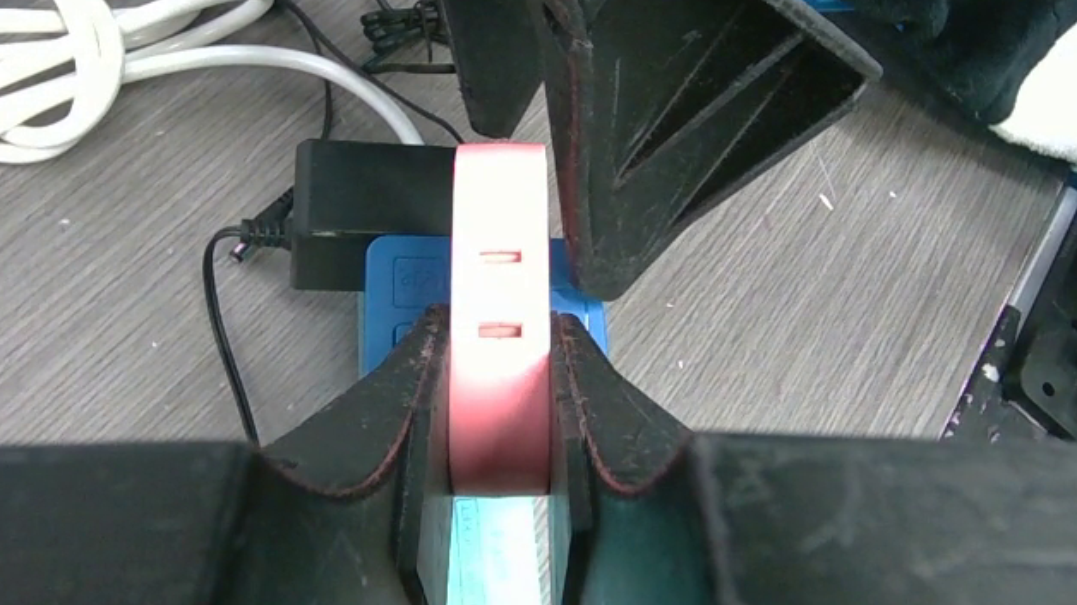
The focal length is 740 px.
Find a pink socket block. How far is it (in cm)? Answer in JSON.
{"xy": [498, 439], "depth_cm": 11.6}
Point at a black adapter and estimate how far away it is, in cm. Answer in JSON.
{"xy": [373, 187], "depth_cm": 20.1}
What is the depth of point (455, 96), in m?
0.305
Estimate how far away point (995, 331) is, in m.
0.336
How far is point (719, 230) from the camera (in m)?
0.316
